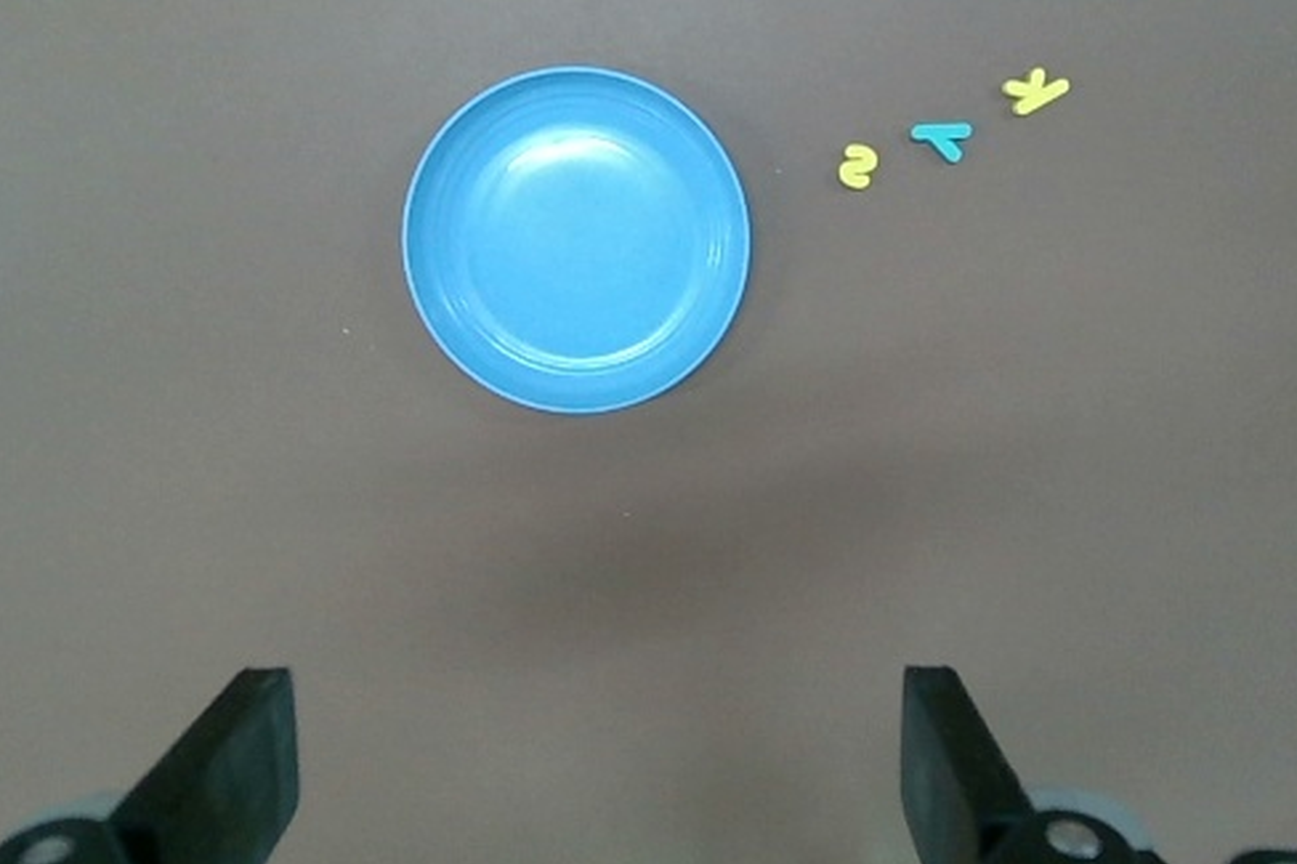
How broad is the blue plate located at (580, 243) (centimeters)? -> Maybe 19.7 centimeters.
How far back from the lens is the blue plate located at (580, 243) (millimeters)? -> About 603 millimeters from the camera.
